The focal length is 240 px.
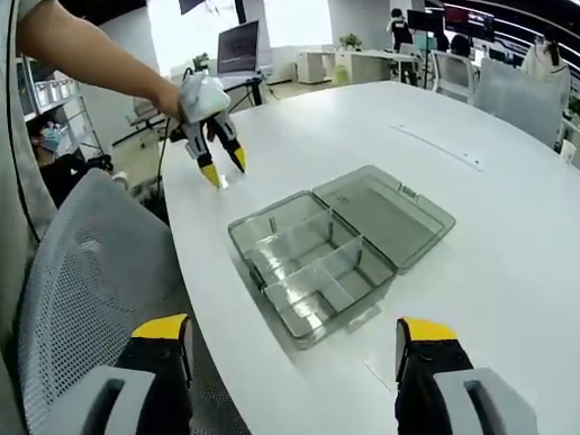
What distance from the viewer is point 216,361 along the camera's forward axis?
0.655 ft

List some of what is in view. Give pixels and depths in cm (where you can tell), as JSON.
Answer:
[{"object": "grey mesh chair", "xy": [88, 279]}, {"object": "fixture", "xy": [313, 268], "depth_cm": 22.0}]

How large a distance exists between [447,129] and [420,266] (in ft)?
1.712

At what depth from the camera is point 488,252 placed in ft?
0.799

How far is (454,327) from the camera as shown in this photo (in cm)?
18.7

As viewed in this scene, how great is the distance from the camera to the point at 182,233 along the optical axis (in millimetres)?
349

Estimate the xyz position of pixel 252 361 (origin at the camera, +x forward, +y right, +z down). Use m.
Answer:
(0.199, -0.036, 0.140)

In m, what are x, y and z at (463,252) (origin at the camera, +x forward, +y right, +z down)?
(0.254, 0.233, 0.047)

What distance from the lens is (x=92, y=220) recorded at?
0.234 m

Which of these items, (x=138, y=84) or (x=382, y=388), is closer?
(x=382, y=388)

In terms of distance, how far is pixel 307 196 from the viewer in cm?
30.8

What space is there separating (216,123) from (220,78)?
0.775 metres

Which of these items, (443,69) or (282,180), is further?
(443,69)

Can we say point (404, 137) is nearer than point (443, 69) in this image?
Yes

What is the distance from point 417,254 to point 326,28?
5550mm

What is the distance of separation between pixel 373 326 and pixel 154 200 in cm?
81.2

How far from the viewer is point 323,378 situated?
180 mm

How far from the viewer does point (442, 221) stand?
256 millimetres
